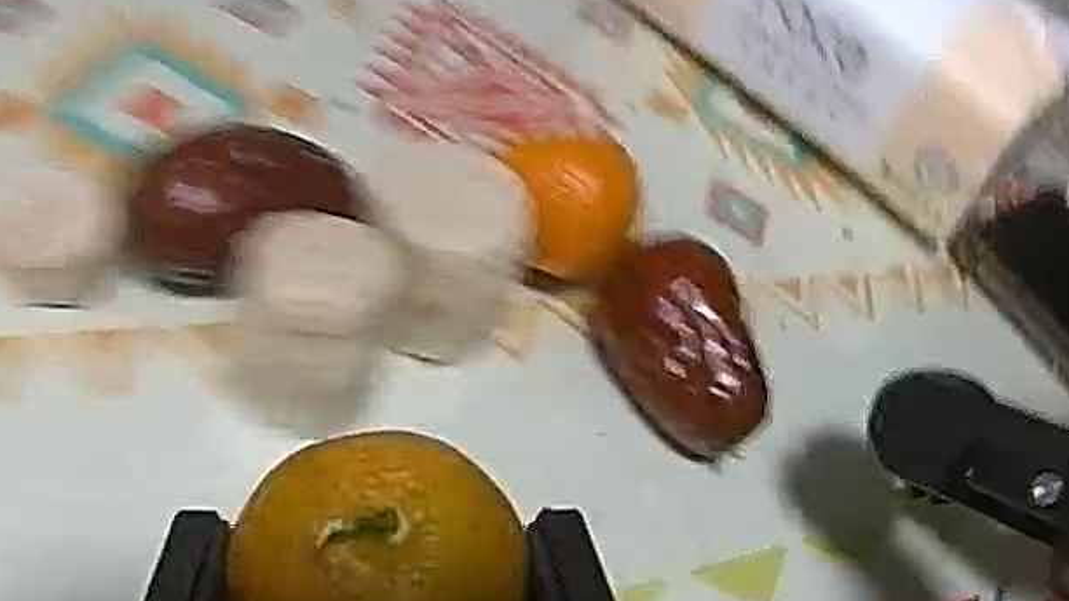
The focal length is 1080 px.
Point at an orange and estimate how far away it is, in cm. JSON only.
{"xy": [379, 560], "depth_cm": 10.1}
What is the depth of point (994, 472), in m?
0.149
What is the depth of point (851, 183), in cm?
30.1
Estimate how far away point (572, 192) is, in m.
0.219
